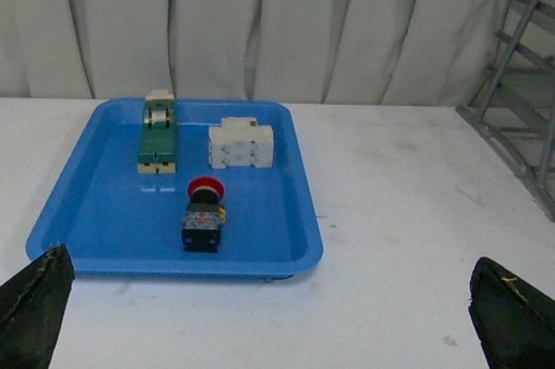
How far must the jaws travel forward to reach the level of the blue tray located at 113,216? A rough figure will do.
Roughly 33 cm.

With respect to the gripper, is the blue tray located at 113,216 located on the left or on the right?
Left.

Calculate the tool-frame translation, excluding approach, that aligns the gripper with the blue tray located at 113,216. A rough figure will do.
Left: 12 cm / down: 25 cm.

